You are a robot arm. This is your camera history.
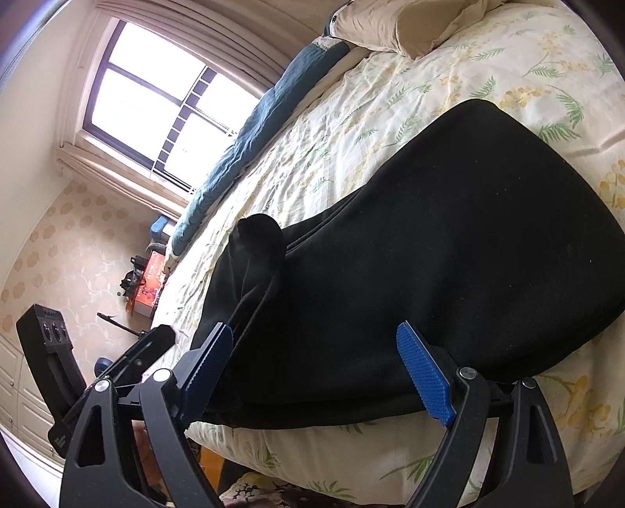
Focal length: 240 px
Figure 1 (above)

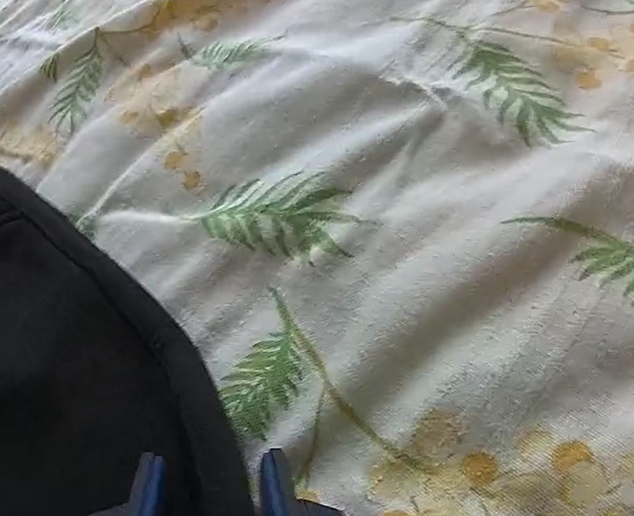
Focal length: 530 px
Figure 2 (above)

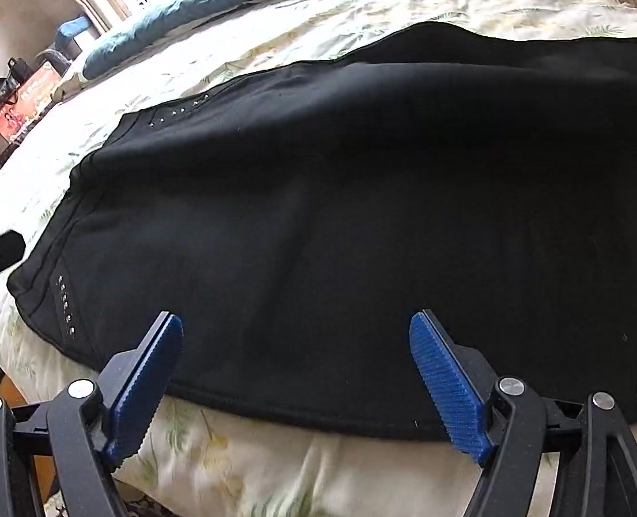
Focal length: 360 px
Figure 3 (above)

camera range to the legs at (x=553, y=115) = 0.157 m
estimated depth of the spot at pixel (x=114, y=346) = 0.191 m
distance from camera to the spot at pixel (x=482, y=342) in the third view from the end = 0.080 m
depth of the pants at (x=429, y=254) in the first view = 0.112 m
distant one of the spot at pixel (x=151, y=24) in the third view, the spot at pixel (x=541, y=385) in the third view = the spot at pixel (x=151, y=24) in the third view
